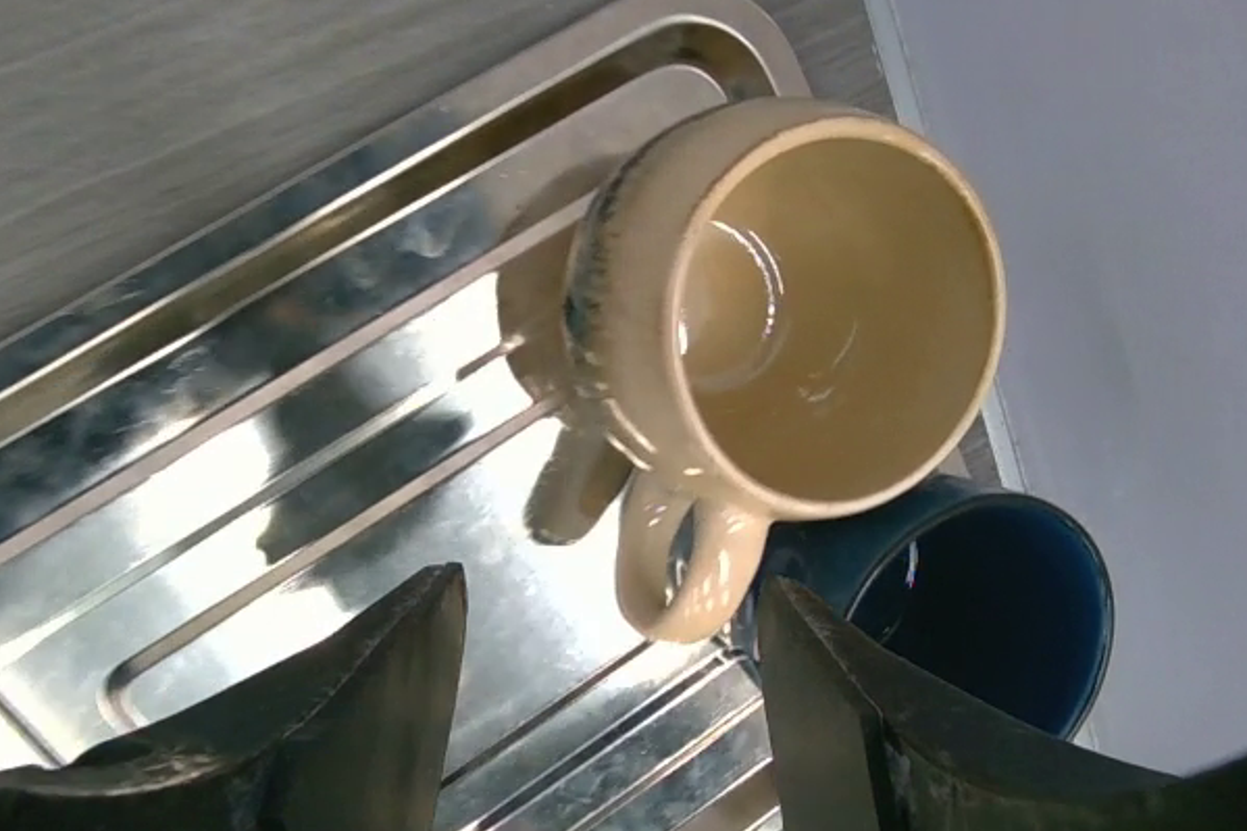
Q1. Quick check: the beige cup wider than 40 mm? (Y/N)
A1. Y.

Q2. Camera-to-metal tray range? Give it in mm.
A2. Roughly 240 mm from the viewpoint.

